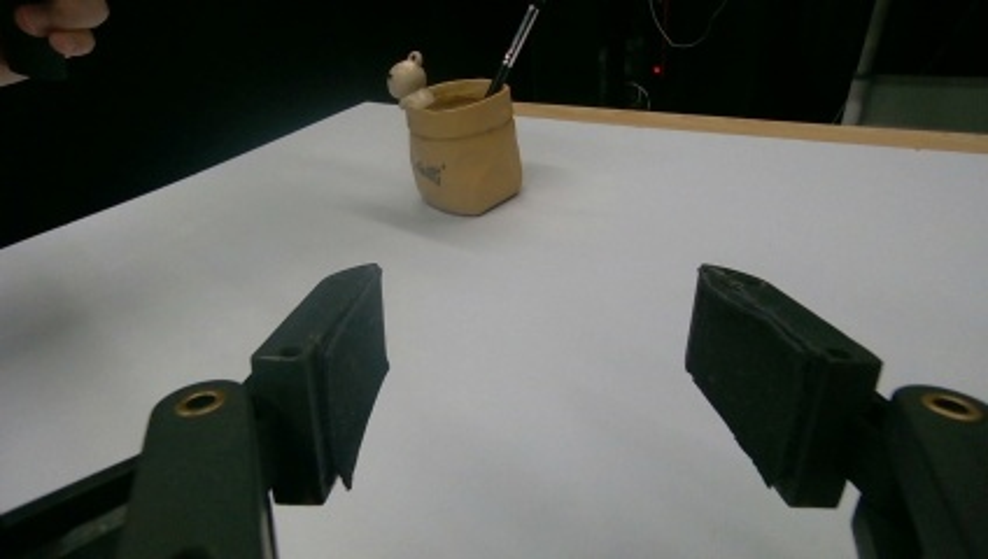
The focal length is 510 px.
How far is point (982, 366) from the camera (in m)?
0.188
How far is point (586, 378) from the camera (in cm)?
21.7
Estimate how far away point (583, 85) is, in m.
1.630
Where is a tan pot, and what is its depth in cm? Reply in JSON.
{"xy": [462, 131], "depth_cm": 32.3}
